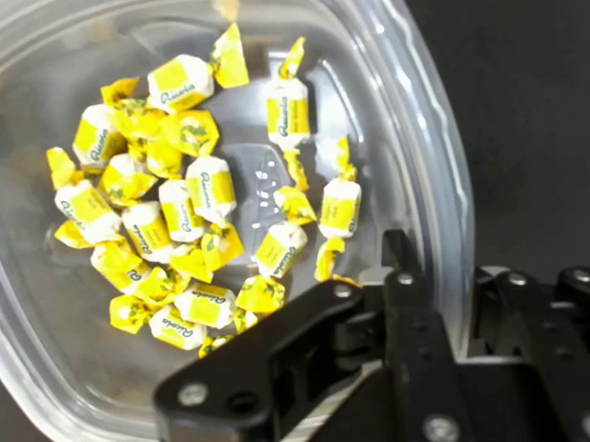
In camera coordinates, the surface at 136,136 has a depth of 196 mm.
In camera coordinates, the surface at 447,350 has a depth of 88 mm.
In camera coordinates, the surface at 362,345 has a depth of 122 mm.
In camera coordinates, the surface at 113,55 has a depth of 195 mm.
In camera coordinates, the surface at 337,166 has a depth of 188 mm.
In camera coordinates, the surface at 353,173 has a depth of 183 mm.
